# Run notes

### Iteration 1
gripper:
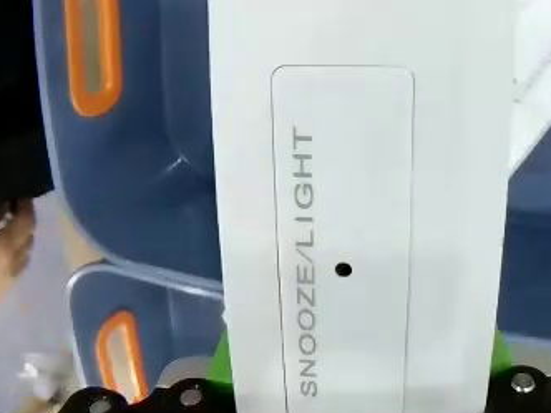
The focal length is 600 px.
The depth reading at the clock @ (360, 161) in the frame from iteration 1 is 8.7cm.

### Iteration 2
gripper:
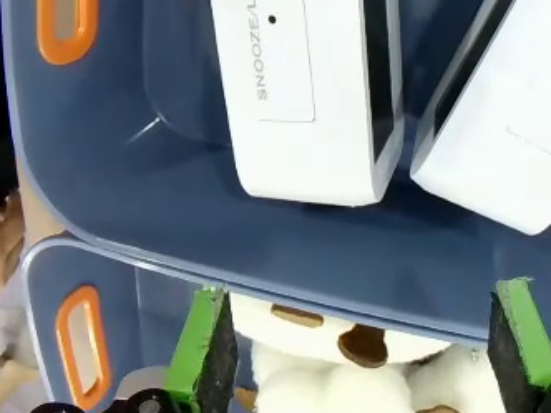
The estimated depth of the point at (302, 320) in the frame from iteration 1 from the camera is 9.8cm.
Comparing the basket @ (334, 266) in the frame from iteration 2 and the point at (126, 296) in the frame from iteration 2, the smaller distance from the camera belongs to the basket @ (334, 266) in the frame from iteration 2.
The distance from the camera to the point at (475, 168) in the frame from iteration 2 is 17.7cm.
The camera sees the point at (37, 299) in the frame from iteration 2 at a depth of 26.2cm.
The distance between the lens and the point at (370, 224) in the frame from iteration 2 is 23.9cm.
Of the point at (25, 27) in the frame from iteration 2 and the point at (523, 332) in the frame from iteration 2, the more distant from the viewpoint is the point at (25, 27) in the frame from iteration 2.
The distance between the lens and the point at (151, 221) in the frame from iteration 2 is 23.1cm.
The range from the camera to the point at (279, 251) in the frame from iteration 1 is 9.5cm.
